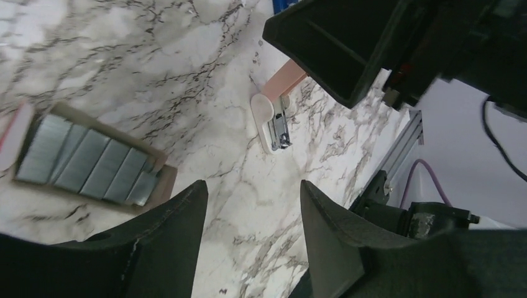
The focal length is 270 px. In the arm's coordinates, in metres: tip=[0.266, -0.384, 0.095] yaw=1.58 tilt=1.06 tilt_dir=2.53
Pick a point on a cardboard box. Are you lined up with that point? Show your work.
Cardboard box: at (61, 110)
Where the gripper would land if it went straight down: (180, 171)
Offset right in the picture ≈ -0.072 m
Offset up in the picture ≈ 0.042 m
Picture right, in the arm's axes = (cos(yaw), sin(yaw)) = (cos(1.58), sin(1.58)) = (-0.009, 1.000)
Picture up, in the arm's axes = (-sin(yaw), cos(yaw)) = (-1.000, -0.009)
Move = offset right × picture right + offset up × picture up = -0.072 × (-0.009, 1.000) + 0.042 × (-1.000, -0.009) = (-0.041, -0.072) m
Target = tip + move = (0.266, -0.384) + (-0.041, -0.072) = (0.225, -0.456) m
Distance to move = √((-0.041)² + (-0.072)²) = 0.083 m
Lined up (within 0.02 m)? 0.083 ≥ 0.02, so no
